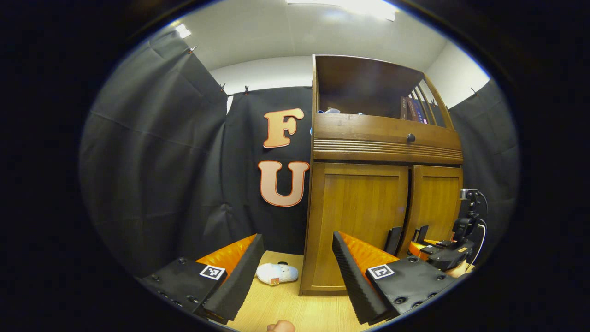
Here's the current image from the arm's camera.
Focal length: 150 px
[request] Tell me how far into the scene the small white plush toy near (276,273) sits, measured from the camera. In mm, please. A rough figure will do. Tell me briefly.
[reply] Roughly 464mm.
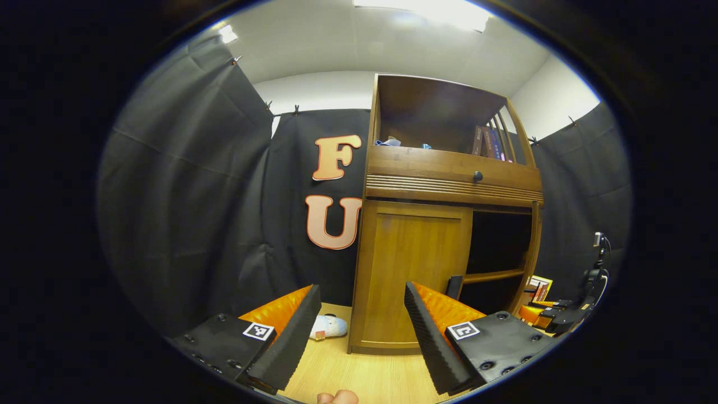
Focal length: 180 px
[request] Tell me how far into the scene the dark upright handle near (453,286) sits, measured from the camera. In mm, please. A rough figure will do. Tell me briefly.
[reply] Roughly 342mm.
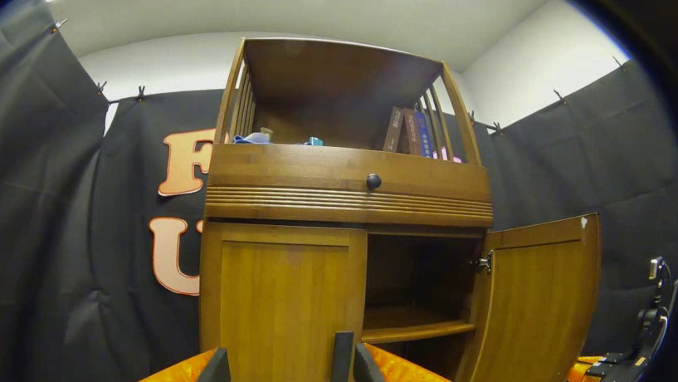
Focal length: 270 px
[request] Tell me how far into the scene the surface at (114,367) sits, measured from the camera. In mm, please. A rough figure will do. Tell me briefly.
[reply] Roughly 522mm.
